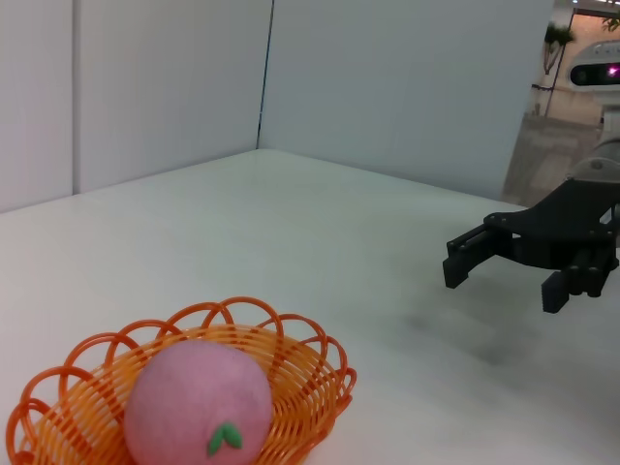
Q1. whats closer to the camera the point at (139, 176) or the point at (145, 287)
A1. point at (145, 287)

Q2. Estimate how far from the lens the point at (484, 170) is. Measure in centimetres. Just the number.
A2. 88.9

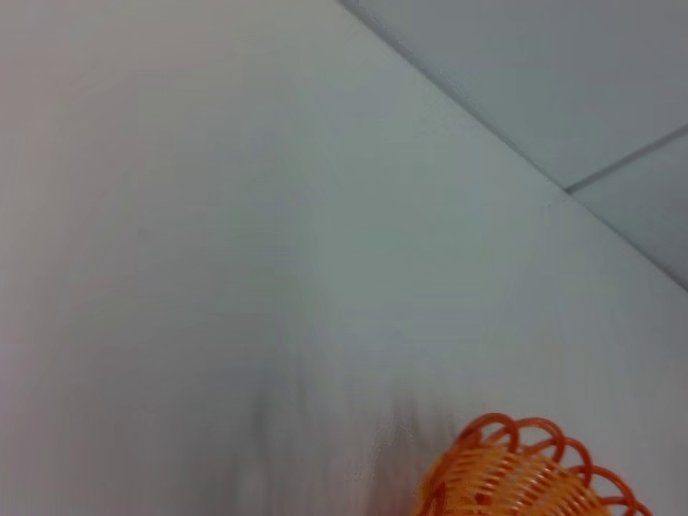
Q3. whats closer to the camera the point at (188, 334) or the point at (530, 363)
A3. point at (188, 334)

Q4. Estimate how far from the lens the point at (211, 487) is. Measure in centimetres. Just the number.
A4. 20.7

